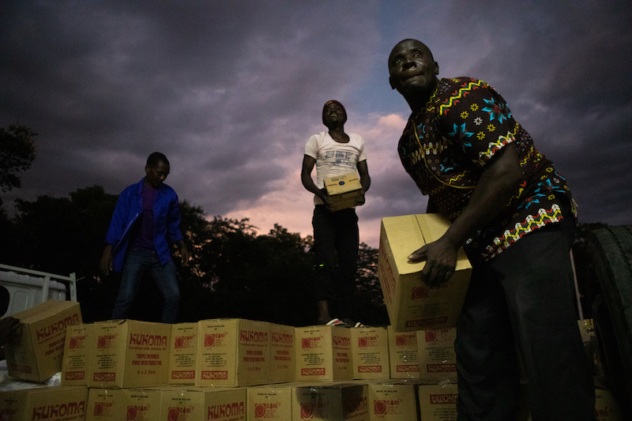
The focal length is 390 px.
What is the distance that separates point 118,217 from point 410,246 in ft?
11.0

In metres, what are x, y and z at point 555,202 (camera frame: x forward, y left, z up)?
(1.39, -0.86, 0.03)

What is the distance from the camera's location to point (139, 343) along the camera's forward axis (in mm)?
2574

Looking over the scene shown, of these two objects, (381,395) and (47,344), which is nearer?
(381,395)

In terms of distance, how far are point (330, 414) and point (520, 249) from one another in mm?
1375

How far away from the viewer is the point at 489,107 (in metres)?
1.34

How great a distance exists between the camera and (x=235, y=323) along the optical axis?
2398 millimetres

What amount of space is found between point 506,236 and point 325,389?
1339 mm

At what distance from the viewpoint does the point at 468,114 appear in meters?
1.33

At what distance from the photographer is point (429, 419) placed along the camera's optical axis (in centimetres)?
218

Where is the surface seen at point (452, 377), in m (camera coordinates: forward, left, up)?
(2.39, -0.85, -1.03)

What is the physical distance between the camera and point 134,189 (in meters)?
4.00

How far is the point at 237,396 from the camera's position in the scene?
2.24 m

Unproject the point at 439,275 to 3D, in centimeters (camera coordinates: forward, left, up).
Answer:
(138, -44, -23)

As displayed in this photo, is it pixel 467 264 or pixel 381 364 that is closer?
pixel 467 264

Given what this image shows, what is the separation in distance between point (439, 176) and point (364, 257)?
13.8 meters

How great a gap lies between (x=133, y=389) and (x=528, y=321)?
2294 millimetres

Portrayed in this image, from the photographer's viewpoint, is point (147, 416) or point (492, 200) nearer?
point (492, 200)

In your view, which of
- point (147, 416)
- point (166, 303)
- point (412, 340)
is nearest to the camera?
point (147, 416)

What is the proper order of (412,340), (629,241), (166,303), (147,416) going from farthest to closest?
(166,303) > (412,340) > (147,416) > (629,241)

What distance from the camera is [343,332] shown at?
2.89 metres

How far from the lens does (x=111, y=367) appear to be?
2506 mm

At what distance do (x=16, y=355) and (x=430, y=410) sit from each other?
2.90 m
